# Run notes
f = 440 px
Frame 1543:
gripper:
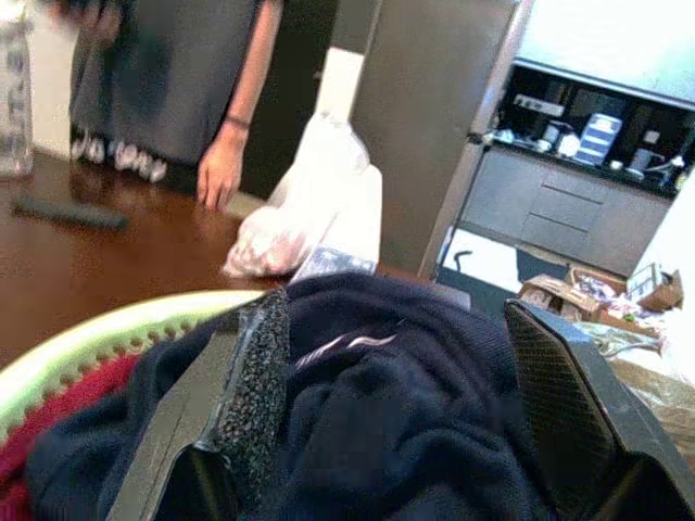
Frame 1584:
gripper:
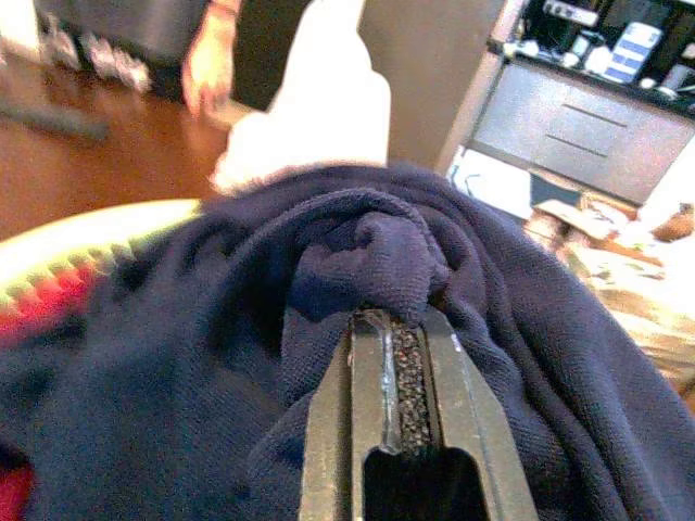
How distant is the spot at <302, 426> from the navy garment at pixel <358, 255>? ~4.1 cm
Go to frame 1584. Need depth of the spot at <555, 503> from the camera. ~8.4 cm
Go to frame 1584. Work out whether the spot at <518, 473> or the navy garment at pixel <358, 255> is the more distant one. the navy garment at pixel <358, 255>
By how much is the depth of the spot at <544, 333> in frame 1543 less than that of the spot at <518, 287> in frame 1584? 2.8 cm
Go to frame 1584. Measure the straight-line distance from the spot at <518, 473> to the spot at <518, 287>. ~6.7 cm
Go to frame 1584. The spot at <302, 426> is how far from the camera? ~8.4 cm
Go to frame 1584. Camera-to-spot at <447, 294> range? ~10.7 cm
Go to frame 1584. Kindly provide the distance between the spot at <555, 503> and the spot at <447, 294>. ~4.7 cm
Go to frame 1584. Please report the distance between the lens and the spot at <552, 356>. ~10.3 cm
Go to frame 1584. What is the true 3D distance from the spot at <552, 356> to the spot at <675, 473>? ~4.5 cm
